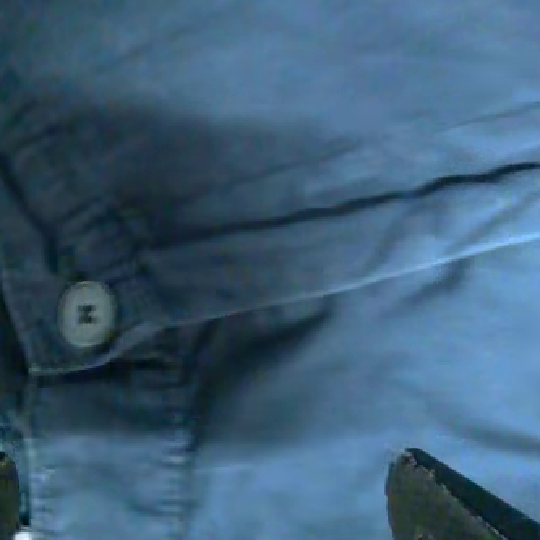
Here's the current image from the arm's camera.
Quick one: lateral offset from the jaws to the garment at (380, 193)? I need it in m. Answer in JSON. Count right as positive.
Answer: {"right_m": 0.05}
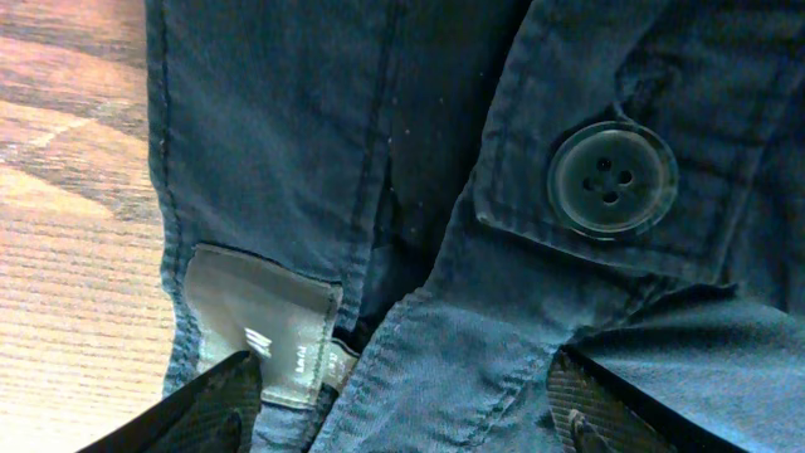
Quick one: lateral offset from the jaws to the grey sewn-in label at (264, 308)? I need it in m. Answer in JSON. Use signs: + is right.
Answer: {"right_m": -0.03}
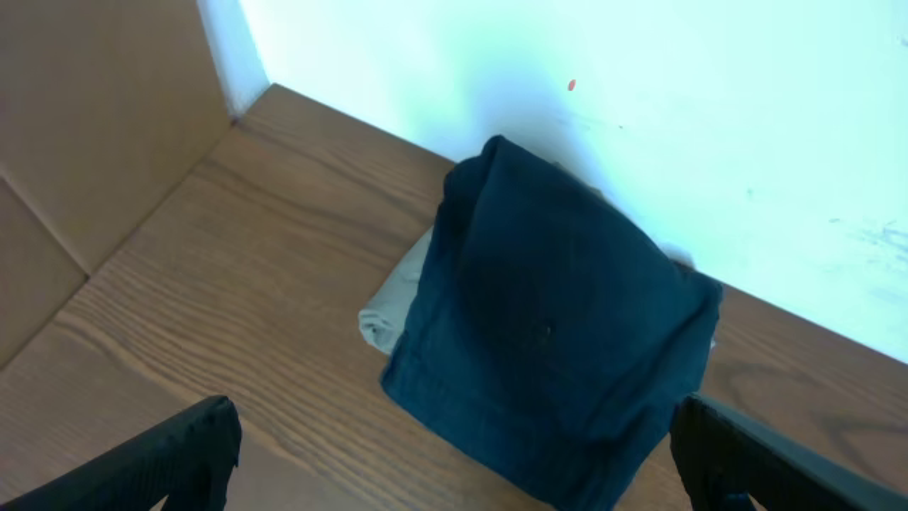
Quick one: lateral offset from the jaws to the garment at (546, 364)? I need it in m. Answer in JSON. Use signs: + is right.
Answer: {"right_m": 0.07}
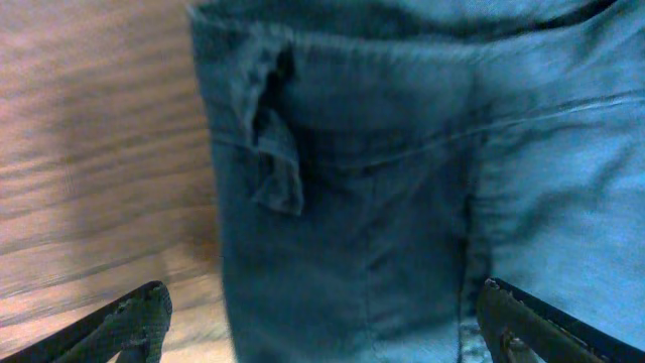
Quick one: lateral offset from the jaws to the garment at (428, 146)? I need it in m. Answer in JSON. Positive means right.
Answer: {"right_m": 0.03}
